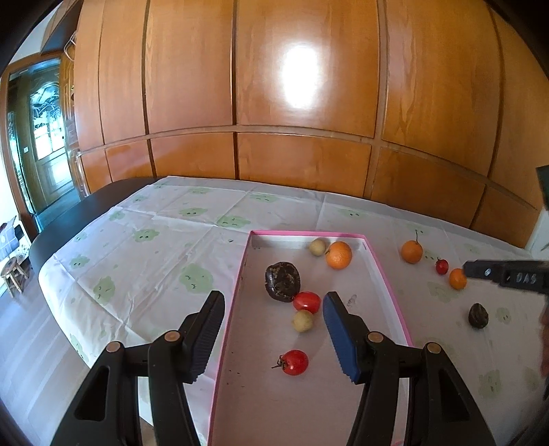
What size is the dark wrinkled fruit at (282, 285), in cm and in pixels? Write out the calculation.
True size: about 4.7 cm
Endpoints: (282, 261), (282, 301)
Apparent size = 301 - 261 = 40 px
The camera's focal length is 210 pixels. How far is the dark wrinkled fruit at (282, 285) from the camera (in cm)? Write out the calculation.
Distance = focal length * true size / apparent size = 210 * 4.7 / 40 = 24.7 cm
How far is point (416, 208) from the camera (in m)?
0.49
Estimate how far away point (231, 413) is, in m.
0.14
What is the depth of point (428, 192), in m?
0.45
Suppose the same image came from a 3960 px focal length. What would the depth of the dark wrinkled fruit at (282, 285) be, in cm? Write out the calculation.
Distance = focal length * true size / apparent size = 3960 * 4.7 / 40 = 465.3 cm
